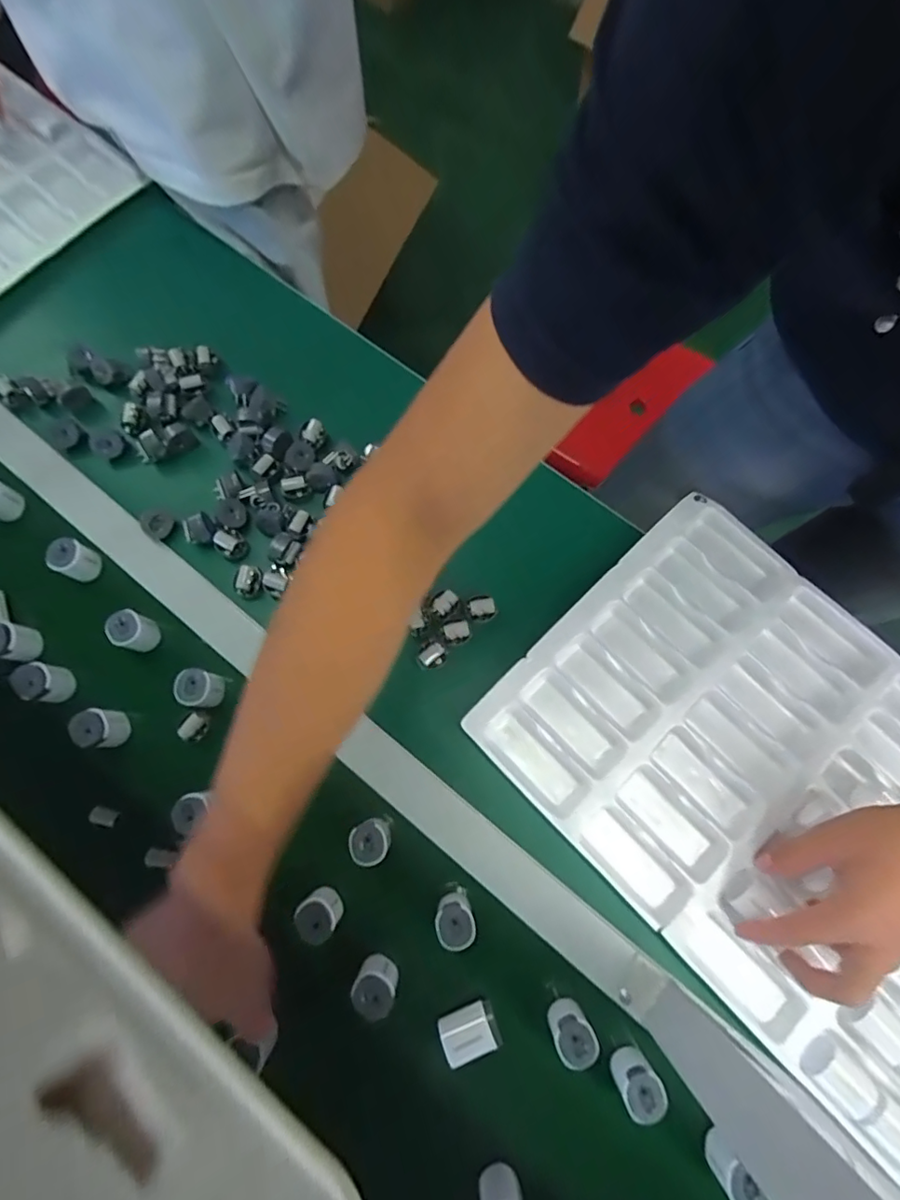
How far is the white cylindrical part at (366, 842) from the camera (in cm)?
45.0
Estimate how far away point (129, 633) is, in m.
0.478
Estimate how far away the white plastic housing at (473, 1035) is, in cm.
41.9
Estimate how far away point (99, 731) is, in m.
0.454
